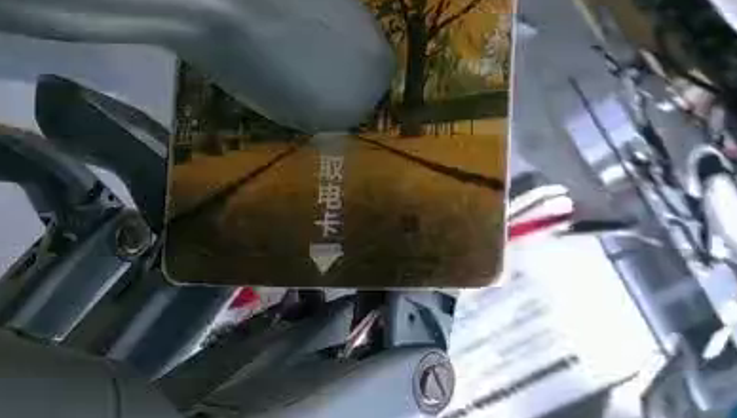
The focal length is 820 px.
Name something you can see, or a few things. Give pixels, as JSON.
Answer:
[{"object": "card", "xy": [434, 54]}]

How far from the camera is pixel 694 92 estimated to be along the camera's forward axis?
2068 millimetres

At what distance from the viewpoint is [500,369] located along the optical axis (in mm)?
6146

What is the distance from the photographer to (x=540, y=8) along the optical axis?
3.424 meters

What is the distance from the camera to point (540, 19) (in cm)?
354.5

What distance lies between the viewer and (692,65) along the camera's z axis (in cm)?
206.9

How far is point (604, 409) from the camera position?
5.893 m
